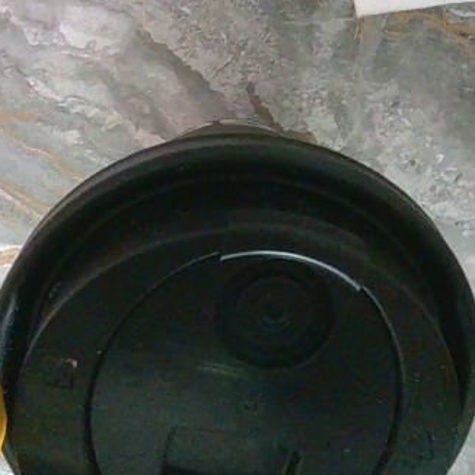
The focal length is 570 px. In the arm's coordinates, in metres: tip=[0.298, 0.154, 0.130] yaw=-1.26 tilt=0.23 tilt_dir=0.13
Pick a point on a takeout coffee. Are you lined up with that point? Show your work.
Takeout coffee: pixel (241, 362)
Where the gripper would land: (256, 388)
Error right in the picture ≈ -0.003 m
Error up in the picture ≈ 0.008 m
Picture right, in the arm's axes = (cos(yaw), sin(yaw)) = (cos(-1.26), sin(-1.26)) = (0.306, -0.952)
Picture up, in the arm's axes = (-sin(yaw), cos(yaw)) = (0.952, 0.306)
Move = error right × picture right + error up × picture up = -0.003 × (0.306, -0.952) + 0.008 × (0.952, 0.306) = (0.007, 0.005) m
New position = tip + move = (0.298, 0.154) + (0.007, 0.005) = (0.305, 0.159) m
Length of the move = √(0.007² + 0.005²) = 0.009 m
Lined up (within 0.02 m)? 0.009 < 0.02, so yes
